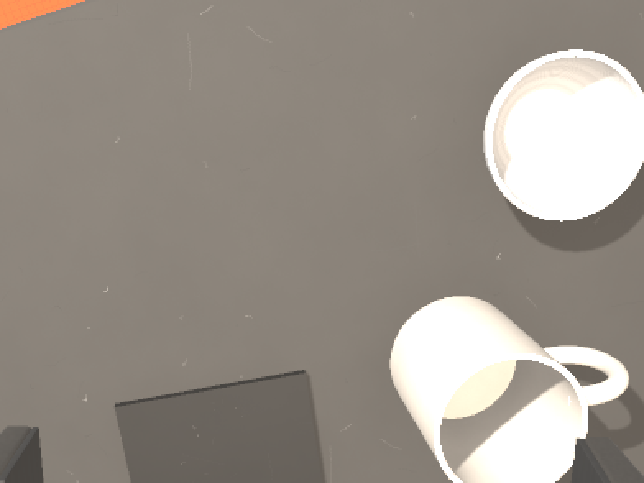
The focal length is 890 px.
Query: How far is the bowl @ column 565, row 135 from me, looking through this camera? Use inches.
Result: 19.3
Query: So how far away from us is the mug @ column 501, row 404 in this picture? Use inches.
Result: 20.2
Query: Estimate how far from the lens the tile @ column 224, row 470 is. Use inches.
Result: 19.8
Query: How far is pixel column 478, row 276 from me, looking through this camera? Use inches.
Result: 19.9
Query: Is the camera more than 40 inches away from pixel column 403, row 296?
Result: no
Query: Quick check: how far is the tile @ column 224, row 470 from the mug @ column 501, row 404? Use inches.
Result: 6.4
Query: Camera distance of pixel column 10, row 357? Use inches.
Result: 18.8
